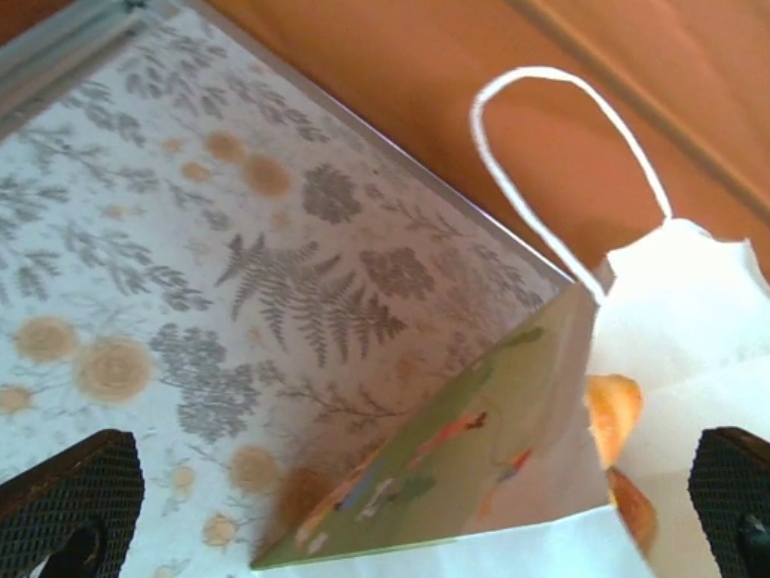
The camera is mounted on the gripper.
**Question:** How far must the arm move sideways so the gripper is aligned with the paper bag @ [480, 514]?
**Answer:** Right by 0.023 meters

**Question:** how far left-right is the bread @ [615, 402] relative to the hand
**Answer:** Right by 0.099 meters

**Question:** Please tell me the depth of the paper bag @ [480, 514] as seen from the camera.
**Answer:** 0.196 meters

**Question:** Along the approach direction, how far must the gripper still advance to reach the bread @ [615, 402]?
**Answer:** 0.152 meters

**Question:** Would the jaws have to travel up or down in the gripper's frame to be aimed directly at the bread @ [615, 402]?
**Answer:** Down

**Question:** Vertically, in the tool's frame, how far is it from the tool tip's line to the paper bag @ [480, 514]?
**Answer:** Down by 0.094 meters

